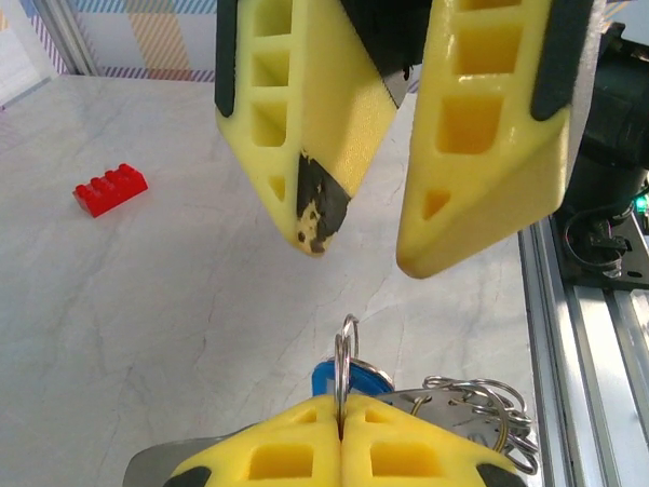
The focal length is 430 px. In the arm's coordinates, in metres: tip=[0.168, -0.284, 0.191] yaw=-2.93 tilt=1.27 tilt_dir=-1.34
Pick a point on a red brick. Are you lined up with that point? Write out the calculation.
Red brick: pixel (110, 189)
Going straight down, the gripper lands: below the image
Offset right in the image ≈ -0.242 m
Offset up in the image ≈ 0.321 m
Image right, in the arm's axes = (cos(yaw), sin(yaw)) = (cos(-2.93), sin(-2.93)) = (-0.978, -0.210)
Image up, in the arm's axes = (-sin(yaw), cos(yaw)) = (0.210, -0.978)
Move = offset right × image right + offset up × image up = -0.242 × (-0.978, -0.210) + 0.321 × (0.210, -0.978) = (0.304, -0.263) m
New position = tip + move = (0.168, -0.284) + (0.304, -0.263) = (0.472, -0.547) m
Length of the move = √(0.304² + (-0.263)²) = 0.402 m
Lined up (within 0.02 m)? 0.402 ≥ 0.02, so no
